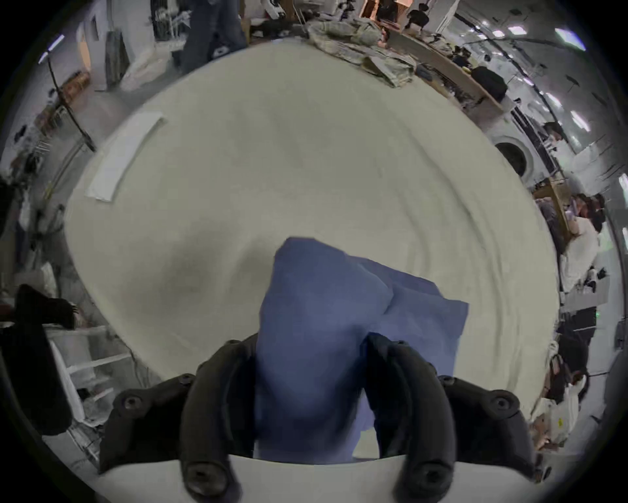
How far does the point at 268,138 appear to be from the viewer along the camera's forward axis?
0.23 meters

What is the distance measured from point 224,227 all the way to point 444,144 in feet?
1.51

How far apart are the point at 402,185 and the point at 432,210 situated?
58 mm

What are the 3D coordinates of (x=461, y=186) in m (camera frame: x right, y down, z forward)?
(0.285, -0.128, 0.273)

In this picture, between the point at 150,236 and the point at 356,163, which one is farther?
the point at 356,163

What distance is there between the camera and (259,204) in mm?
221

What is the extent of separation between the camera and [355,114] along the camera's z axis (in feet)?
0.83

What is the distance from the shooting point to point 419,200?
0.794ft

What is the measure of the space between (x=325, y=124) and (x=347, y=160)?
76 mm

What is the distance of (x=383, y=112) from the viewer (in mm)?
275

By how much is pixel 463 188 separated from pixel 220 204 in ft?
1.37

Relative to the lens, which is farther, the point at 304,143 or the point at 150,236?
the point at 304,143

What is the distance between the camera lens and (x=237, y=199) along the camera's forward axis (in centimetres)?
21.5

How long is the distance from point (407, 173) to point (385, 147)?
0.05 meters

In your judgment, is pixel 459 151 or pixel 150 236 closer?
pixel 150 236

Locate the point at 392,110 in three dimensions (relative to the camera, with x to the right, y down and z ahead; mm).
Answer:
(158, -287, 286)

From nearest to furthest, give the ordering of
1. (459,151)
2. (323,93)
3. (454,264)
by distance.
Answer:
(454,264) < (323,93) < (459,151)

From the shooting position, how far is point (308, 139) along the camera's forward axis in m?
0.24

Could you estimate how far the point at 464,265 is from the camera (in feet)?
0.74

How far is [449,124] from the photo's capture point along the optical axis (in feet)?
1.18

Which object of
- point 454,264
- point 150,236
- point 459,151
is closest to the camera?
point 150,236

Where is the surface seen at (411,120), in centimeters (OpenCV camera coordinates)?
(20.8, -28.2, 29.6)

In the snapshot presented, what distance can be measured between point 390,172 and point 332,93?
19.2 centimetres
